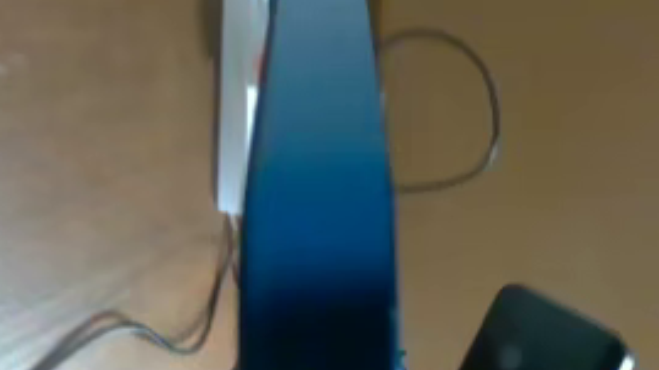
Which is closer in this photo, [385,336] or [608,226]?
[385,336]

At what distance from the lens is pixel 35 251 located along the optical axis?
434 mm

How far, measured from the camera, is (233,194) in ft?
2.06

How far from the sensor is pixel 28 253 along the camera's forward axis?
1.413 ft

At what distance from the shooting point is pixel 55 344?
0.46 metres

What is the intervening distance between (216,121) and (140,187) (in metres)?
0.11

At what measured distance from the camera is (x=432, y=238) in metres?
1.01

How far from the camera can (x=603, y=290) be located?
0.94 m

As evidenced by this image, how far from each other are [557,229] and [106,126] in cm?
62.5

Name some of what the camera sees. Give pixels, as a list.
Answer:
- phone (312, 202)

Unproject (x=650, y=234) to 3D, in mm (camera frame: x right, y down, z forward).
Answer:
(362, 54, 907)

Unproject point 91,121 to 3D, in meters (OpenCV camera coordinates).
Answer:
(-0.140, -0.038, 0.465)

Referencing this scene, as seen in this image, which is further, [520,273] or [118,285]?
[520,273]

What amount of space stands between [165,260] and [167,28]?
0.534 ft

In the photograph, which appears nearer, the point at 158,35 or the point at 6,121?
the point at 6,121

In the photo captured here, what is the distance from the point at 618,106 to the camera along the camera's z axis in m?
0.89

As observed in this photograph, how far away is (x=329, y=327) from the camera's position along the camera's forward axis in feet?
0.20

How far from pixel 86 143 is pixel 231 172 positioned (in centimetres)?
17.5
